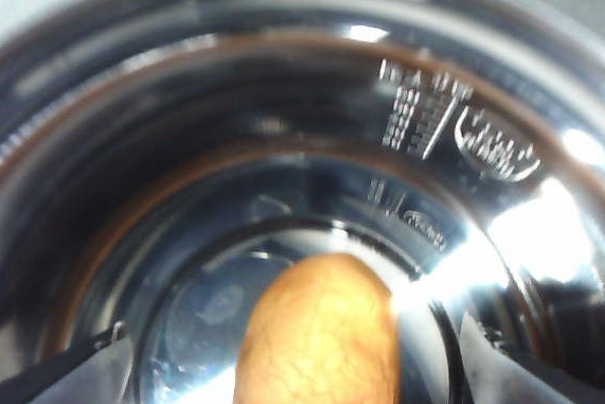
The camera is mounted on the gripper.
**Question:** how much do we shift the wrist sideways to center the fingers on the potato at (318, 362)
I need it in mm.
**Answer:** Right 5 millimetres.

